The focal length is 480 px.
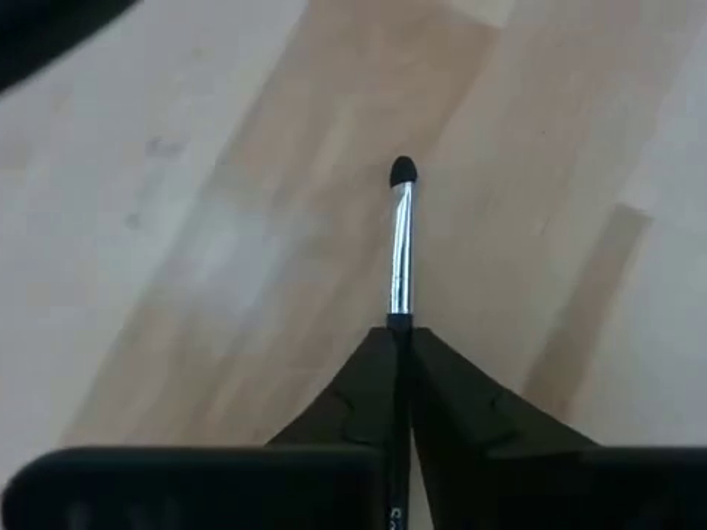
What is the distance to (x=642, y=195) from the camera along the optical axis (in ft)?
0.36

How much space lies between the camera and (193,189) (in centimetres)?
11.7

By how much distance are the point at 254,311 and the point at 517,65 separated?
86 millimetres

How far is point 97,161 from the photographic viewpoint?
119 millimetres

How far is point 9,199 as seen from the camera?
0.12 m

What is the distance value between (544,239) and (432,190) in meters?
0.03

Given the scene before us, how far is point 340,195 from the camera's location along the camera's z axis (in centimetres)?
11.4

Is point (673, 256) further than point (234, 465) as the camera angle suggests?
Yes

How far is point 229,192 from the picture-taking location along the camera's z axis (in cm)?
11.6

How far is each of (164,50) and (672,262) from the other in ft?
0.43

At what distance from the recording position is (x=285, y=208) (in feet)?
0.38

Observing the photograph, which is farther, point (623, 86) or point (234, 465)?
point (623, 86)

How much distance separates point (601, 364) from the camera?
0.11 metres

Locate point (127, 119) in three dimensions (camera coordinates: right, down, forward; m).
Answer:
(-0.056, -0.036, 0.119)

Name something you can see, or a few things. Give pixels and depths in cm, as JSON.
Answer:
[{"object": "thin makeup brush", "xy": [401, 243], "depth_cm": 11.2}, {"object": "ferrule", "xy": [401, 273], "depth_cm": 11.1}]

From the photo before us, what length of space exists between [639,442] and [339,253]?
80 mm

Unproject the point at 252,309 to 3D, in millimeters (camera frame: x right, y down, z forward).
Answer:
(-24, 11, 113)

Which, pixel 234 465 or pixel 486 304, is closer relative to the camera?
pixel 234 465
